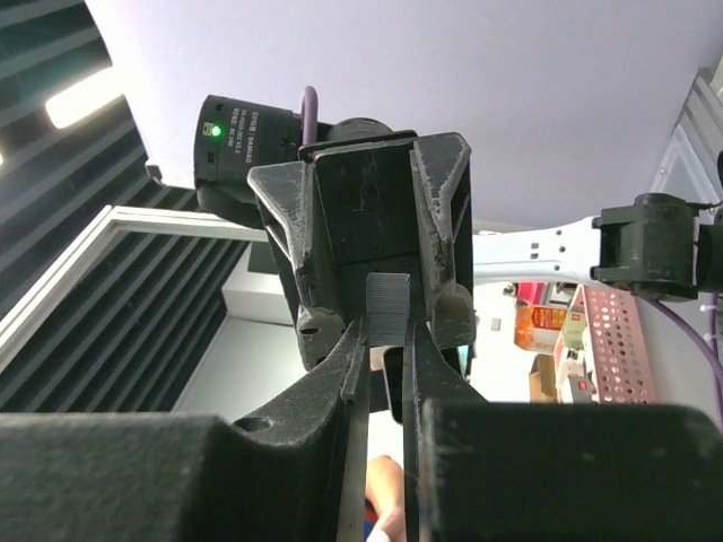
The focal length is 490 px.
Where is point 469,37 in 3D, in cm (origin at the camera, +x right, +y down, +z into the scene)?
(14.0, -30.1, 61.7)

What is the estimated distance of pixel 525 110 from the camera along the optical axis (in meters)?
0.666

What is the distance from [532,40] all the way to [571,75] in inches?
2.78

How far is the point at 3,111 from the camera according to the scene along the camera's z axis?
234.6 centimetres

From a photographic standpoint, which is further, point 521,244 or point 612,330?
point 612,330

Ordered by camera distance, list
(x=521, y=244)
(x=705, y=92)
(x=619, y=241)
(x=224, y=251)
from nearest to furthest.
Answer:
(x=619, y=241)
(x=521, y=244)
(x=705, y=92)
(x=224, y=251)

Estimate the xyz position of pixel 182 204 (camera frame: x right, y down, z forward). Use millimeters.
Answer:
(-1226, -458, 3534)

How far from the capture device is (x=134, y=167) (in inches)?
124.71

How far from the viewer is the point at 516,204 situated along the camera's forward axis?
0.785 m

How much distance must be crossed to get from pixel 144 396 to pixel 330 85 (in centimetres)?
319.6

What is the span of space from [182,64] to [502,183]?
1.738 feet

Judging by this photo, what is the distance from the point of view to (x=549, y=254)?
1.494 feet

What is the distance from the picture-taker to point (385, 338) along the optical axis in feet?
0.433

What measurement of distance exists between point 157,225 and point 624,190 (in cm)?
78.2

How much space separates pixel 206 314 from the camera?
3884mm

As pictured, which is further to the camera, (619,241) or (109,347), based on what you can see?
(109,347)

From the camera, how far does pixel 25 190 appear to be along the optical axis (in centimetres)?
252.0
